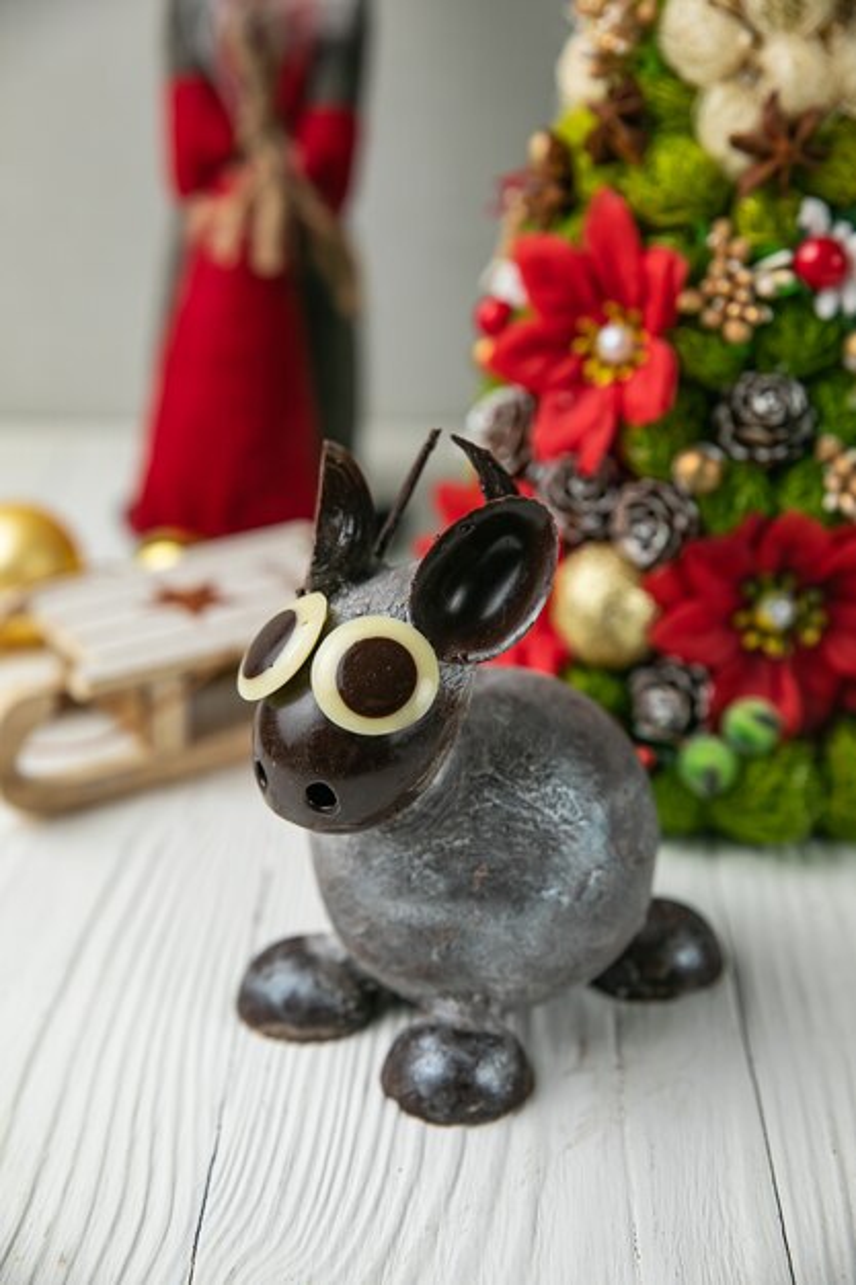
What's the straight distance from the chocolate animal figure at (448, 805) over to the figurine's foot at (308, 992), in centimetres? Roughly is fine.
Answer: It comes to 7 cm.
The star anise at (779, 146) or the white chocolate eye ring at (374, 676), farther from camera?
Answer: The star anise is the more distant one.
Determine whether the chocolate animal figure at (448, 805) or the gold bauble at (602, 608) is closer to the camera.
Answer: The chocolate animal figure, I think.
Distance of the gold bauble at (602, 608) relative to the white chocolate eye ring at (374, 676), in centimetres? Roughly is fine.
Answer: approx 14 cm
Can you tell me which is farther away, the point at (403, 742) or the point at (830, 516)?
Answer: The point at (830, 516), I'd say.
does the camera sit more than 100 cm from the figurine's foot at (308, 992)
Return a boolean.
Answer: false
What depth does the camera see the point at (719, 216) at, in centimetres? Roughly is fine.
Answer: 61 cm, roughly.
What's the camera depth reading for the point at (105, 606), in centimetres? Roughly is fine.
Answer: 71 cm.
